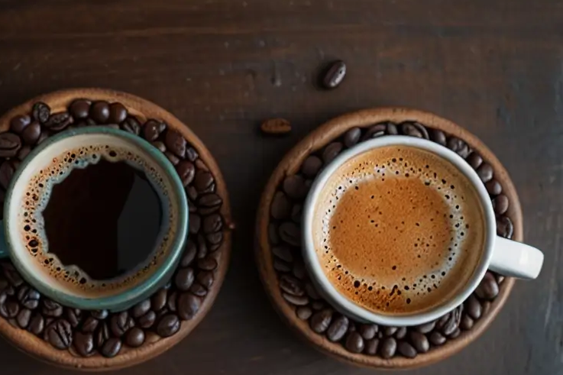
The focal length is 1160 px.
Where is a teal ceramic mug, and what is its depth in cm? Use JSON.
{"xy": [32, 223], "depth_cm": 51.5}
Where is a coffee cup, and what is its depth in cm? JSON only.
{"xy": [405, 232], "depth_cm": 51.8}
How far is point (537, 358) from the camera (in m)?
0.573
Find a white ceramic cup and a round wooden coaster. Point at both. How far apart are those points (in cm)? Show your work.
White ceramic cup: pixel (490, 255), depth ≈ 49.5 cm
Round wooden coaster: pixel (34, 341), depth ≈ 52.9 cm
Offset across the image ≈ 20.4 cm
Depth offset = 52.9 − 49.5 = 3.4 cm
Distance = √(offset across the image² + depth offset²) = √(20.4² + 3.4²) = 20.7 cm
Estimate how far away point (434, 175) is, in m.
0.515
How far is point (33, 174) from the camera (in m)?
0.509
